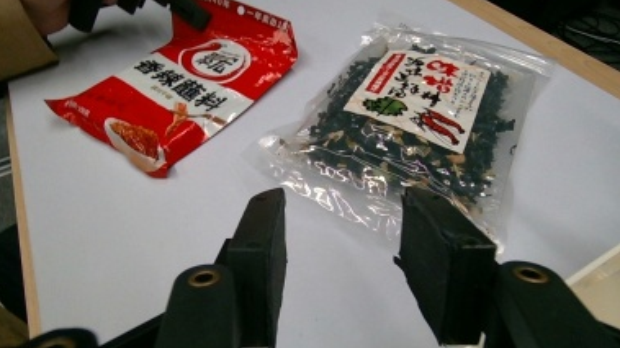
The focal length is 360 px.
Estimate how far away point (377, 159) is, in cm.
26.6
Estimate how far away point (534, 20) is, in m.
1.443
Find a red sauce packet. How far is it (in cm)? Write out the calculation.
Position in the image: (156, 110)
Opposite edges: (102, 140), (279, 18)
Size in pixels = sqrt((279 - 102)**2 + (140 - 18)**2) = 215 px
True size ~ 21.2 cm
Distance from the camera = focal length * true size / size in pixels = 360 * 21.2 / 215 = 35.5 cm
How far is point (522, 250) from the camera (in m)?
0.246
